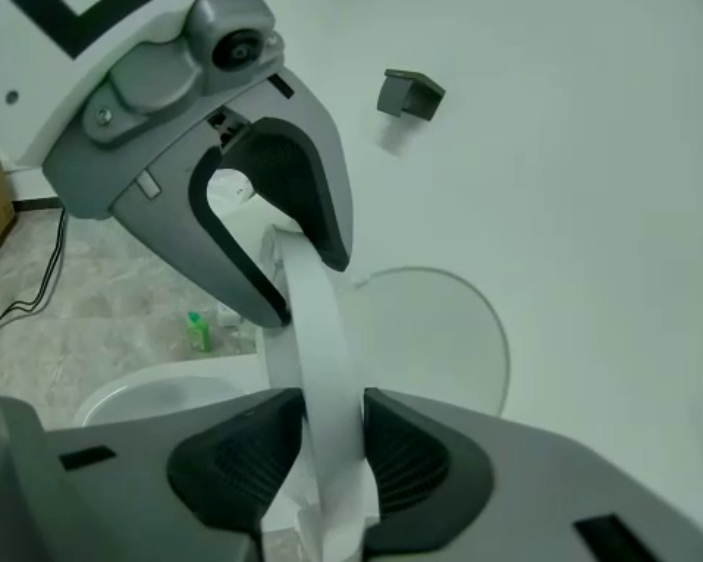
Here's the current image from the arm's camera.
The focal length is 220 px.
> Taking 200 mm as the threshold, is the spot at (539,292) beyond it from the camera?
Yes
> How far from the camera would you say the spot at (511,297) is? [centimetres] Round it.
About 44 cm
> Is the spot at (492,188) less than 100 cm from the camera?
Yes
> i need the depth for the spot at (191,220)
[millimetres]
About 69 mm
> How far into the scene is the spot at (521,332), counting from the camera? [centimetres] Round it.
About 42 cm
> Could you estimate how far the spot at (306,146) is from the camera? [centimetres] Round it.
About 9 cm
